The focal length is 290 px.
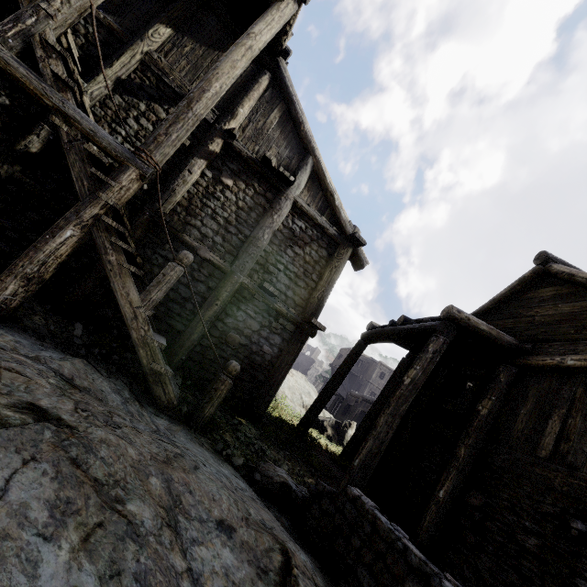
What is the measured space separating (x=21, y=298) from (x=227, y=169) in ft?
17.7

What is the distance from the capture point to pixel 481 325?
24.8 ft

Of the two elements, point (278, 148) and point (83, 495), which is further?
point (278, 148)

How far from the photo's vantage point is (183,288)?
7.15 m

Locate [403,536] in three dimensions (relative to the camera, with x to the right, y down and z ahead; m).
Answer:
(1.22, 2.71, 3.28)

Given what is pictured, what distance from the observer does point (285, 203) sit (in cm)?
828

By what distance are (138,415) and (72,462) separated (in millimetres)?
1431

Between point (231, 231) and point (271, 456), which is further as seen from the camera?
point (231, 231)

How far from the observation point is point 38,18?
14.5ft

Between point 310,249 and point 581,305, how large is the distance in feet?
22.3

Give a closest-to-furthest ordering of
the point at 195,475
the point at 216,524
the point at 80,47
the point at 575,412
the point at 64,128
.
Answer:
the point at 216,524 → the point at 195,475 → the point at 64,128 → the point at 575,412 → the point at 80,47

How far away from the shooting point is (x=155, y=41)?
713cm

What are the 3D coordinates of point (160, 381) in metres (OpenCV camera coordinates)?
(-2.20, 1.45, 4.85)

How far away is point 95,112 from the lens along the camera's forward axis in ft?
21.7

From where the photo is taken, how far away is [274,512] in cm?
435

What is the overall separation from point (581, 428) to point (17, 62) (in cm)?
1104

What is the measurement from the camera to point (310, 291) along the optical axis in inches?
339

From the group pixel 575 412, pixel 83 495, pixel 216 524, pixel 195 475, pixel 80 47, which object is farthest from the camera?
pixel 80 47

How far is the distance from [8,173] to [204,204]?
3795mm

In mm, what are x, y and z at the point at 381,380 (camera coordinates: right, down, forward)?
(10762, 10650, 36062)

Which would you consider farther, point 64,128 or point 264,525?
point 64,128

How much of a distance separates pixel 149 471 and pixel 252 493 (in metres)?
1.69

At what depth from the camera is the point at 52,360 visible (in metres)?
3.92
